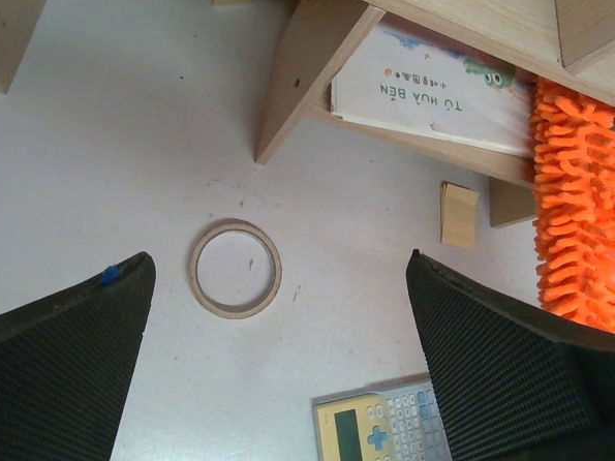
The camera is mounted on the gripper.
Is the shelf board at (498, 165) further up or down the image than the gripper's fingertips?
The shelf board at (498, 165) is further up in the image.
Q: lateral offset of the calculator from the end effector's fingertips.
The lateral move that lines the hand up with the calculator is 4.3 in to the right.
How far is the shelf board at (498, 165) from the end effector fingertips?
Measured from the fingertips, the shelf board at (498, 165) is 12.6 in away.
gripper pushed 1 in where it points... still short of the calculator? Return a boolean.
false
